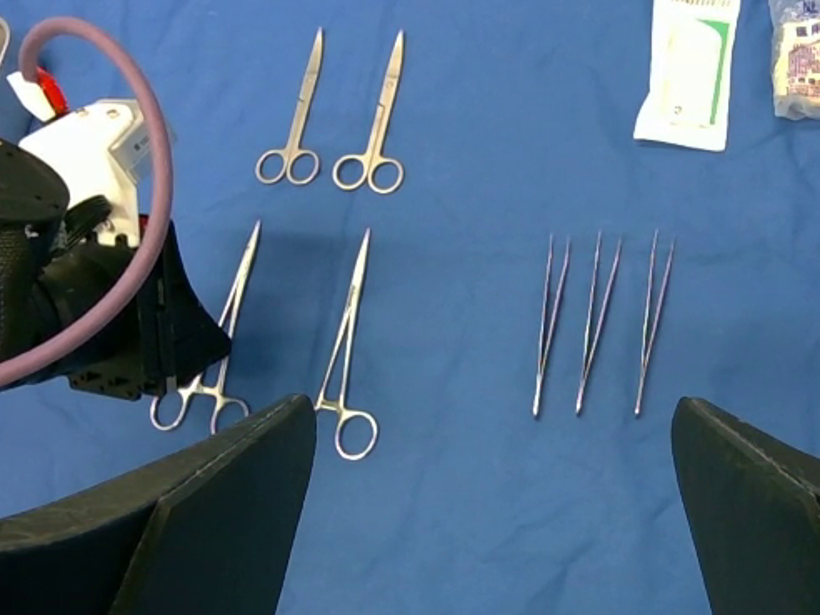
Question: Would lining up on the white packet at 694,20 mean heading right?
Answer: yes

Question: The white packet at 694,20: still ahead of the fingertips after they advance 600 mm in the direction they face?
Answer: no

